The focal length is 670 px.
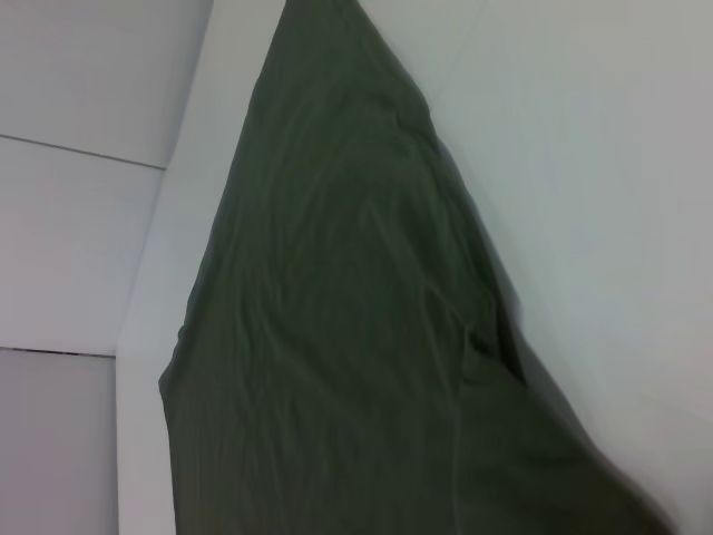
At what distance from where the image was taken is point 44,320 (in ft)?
3.64

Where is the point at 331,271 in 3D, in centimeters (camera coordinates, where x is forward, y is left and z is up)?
(41.3, 2.0, -0.1)

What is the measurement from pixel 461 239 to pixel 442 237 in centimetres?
1.5

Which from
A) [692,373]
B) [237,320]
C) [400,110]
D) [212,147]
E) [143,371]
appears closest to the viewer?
[692,373]

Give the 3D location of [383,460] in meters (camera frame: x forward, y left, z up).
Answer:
(0.328, -0.010, -0.093)

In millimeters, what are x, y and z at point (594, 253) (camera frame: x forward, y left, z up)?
(230, -78, 5)

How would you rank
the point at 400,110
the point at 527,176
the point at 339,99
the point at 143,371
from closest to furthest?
1. the point at 527,176
2. the point at 400,110
3. the point at 339,99
4. the point at 143,371

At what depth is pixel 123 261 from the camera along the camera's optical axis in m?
1.08

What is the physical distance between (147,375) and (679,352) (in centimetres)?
82.6

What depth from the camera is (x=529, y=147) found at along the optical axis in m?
0.27

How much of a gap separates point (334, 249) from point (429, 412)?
14.7 centimetres

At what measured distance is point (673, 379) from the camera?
0.20 metres

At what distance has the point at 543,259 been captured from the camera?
0.25m

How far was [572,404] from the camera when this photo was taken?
230 millimetres

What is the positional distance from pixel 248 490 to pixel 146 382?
1.566 feet

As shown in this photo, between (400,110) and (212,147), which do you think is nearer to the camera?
(400,110)

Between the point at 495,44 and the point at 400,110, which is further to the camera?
the point at 400,110

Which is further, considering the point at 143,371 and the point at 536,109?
the point at 143,371

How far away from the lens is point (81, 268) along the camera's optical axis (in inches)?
41.94

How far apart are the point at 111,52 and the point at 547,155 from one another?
762 mm

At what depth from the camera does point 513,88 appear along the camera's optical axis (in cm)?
28.2

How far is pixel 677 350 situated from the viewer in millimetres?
197
